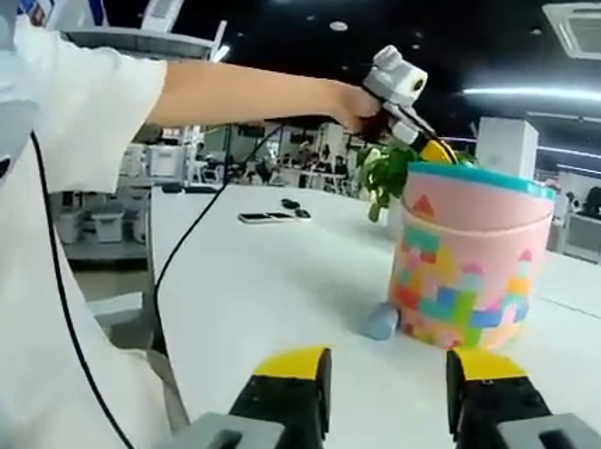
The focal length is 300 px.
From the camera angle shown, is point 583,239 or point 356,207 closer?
point 356,207

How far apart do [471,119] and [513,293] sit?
19.090ft

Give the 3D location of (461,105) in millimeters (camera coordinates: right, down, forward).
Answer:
(2865, -2248, 4512)

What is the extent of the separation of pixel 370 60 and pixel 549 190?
4.415 m

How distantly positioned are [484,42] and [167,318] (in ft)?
11.740

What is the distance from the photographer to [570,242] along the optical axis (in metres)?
1.768

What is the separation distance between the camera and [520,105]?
3677 millimetres

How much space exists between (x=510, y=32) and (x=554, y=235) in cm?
216.7

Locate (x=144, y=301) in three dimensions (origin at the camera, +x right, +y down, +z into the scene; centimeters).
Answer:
(-27.9, 13.0, 45.0)

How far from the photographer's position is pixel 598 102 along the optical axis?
227.8 cm

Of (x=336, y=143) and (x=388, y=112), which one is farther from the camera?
(x=336, y=143)

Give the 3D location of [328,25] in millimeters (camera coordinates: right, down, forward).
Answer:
(194, -2468, 3065)

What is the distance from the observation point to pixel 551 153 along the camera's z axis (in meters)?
4.143

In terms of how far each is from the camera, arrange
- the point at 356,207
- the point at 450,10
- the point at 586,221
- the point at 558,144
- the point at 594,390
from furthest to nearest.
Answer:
the point at 558,144 → the point at 450,10 → the point at 586,221 → the point at 356,207 → the point at 594,390

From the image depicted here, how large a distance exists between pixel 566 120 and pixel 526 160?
1.166 metres

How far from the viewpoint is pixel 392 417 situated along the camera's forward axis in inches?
7.38

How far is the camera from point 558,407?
5.90 inches

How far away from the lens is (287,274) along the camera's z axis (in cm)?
48.3

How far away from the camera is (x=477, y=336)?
264mm

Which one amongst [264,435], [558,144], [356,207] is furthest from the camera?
[558,144]

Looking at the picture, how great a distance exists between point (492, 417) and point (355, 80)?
5243 mm

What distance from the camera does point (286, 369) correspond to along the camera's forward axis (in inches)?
3.58

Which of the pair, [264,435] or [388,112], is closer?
[264,435]
